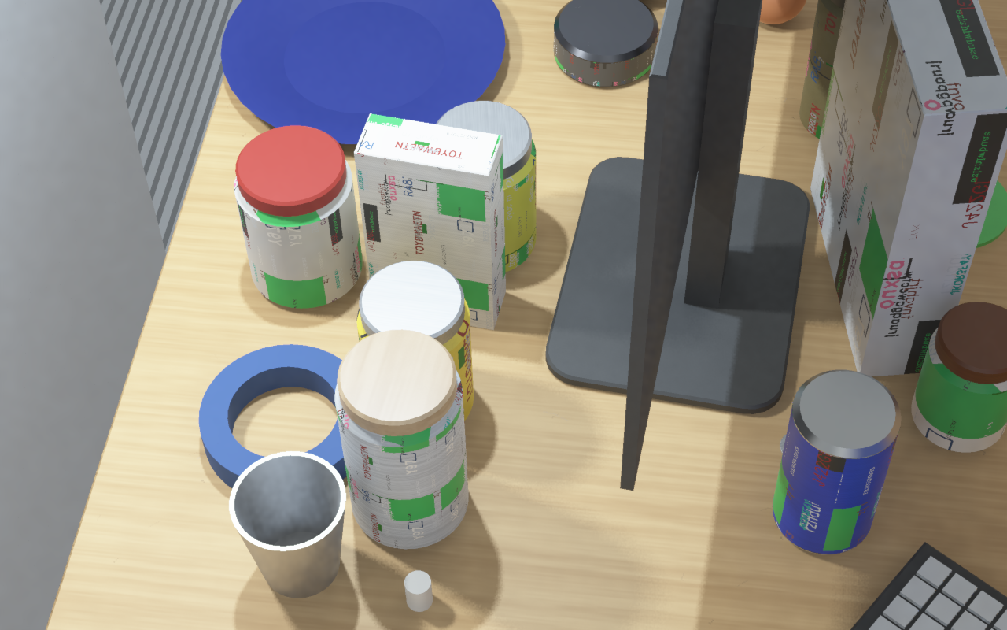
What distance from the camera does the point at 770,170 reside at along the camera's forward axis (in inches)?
52.47

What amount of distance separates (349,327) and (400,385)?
22.1 centimetres

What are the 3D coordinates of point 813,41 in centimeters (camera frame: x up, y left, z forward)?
(20.7, -23.5, 129.5)

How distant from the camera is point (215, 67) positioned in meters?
2.538

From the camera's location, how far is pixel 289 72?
1.404 meters

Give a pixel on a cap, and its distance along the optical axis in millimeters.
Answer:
(418, 591), 1081 millimeters

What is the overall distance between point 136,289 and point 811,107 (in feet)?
3.165

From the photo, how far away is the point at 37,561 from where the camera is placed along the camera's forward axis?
5.765ft

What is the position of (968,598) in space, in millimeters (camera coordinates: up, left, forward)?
(-179, -294, 1079)

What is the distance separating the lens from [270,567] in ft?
3.500

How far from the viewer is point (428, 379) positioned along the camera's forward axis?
3.387 ft

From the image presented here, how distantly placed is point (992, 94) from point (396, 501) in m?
0.439

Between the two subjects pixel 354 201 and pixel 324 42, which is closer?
pixel 354 201

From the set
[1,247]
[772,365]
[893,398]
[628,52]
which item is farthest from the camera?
[1,247]

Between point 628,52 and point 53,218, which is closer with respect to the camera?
point 628,52

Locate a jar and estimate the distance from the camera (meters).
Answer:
(403, 438), 1.026 meters

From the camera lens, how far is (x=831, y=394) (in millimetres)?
1050

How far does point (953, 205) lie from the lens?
1069 mm

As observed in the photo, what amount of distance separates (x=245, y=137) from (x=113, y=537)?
14.65 inches
